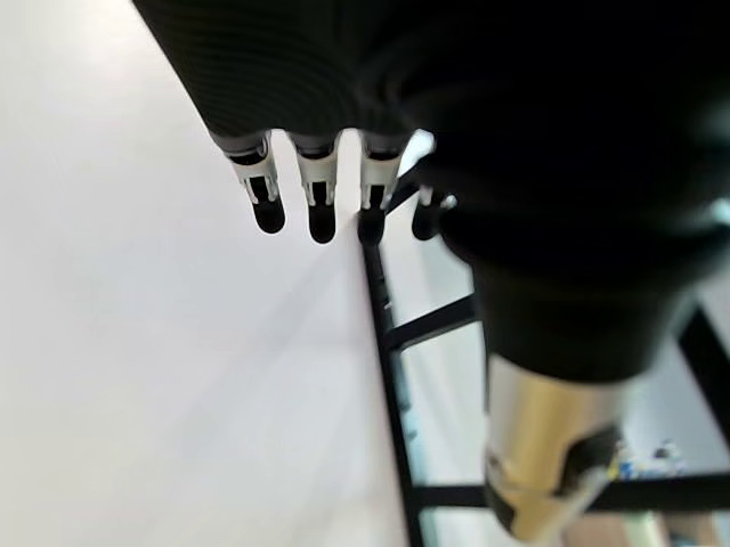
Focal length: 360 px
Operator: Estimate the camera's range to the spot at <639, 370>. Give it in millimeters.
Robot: 60
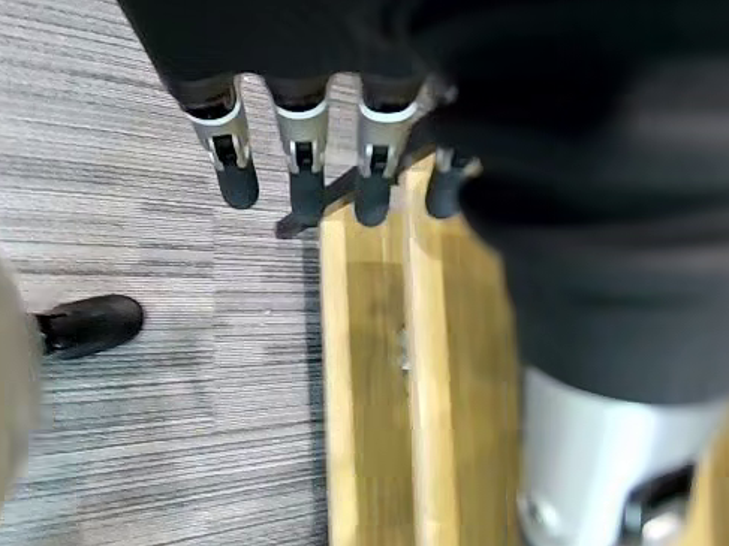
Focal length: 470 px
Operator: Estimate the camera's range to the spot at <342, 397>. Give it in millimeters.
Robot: 588
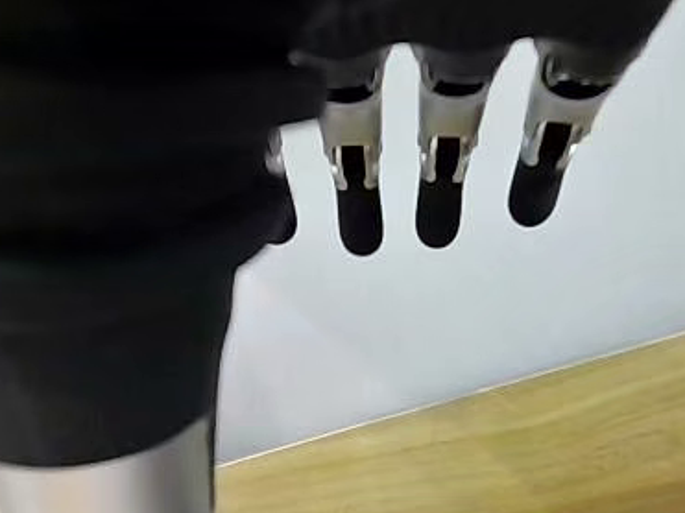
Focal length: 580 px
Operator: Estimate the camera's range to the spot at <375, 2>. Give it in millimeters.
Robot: 67
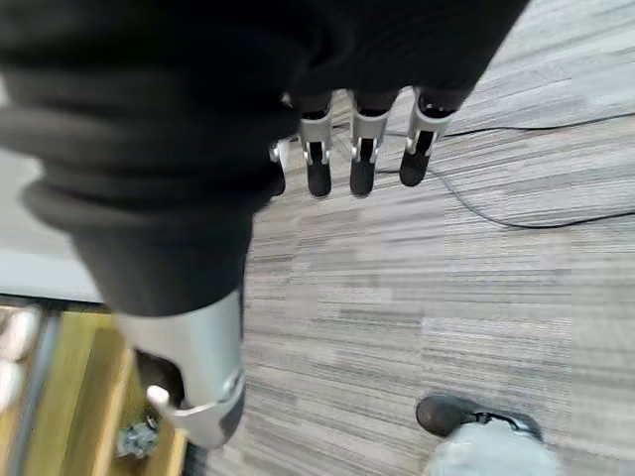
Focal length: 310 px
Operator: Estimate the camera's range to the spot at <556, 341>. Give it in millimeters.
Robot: 495
